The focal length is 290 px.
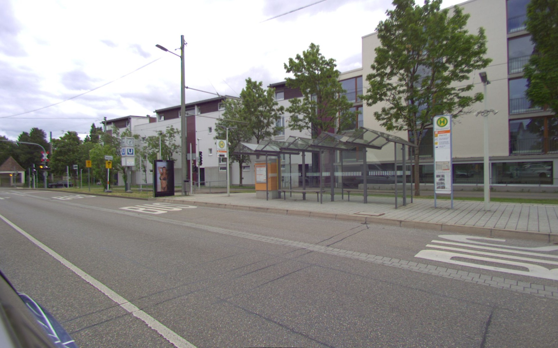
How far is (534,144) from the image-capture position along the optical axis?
819 inches

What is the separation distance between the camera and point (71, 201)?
1979cm

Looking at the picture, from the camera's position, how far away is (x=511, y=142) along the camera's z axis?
19.7 m

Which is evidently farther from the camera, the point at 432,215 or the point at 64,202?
the point at 64,202

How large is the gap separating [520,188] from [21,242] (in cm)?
2434

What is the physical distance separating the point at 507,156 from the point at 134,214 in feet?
72.5

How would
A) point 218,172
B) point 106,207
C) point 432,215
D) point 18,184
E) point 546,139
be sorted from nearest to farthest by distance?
point 432,215 → point 106,207 → point 546,139 → point 218,172 → point 18,184

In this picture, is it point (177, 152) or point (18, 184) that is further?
point (18, 184)

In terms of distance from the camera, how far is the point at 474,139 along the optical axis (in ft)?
68.6

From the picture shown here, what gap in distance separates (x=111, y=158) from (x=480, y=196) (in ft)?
89.3

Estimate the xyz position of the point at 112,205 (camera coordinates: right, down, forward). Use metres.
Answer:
(-9.22, 1.78, 16.43)

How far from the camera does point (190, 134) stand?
129 ft

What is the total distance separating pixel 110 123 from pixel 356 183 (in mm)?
42472

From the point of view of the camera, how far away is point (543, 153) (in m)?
18.6

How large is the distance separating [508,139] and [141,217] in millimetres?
22977

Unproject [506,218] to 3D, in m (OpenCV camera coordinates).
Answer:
(6.11, 1.18, 7.65)

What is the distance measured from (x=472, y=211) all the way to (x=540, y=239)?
2.91 metres

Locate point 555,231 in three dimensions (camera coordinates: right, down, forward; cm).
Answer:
(586, 119, 605)

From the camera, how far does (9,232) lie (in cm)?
806

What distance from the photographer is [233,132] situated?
100 feet

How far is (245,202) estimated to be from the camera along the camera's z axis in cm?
1331

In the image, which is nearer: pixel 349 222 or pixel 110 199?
pixel 349 222

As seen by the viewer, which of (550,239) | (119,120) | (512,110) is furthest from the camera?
(119,120)
